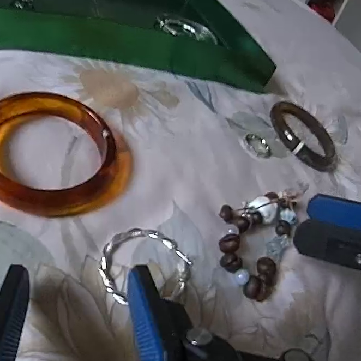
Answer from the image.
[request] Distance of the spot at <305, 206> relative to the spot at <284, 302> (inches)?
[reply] They're about 3.2 inches apart.
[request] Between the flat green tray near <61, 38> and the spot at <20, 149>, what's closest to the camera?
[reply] The spot at <20, 149> is closest.
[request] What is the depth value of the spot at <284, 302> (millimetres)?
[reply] That's 168 millimetres.
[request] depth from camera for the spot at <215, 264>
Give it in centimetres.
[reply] Maybe 16.2 centimetres.
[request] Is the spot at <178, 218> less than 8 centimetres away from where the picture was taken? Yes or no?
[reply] No.
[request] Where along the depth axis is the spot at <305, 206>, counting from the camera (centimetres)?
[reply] About 22.7 centimetres.
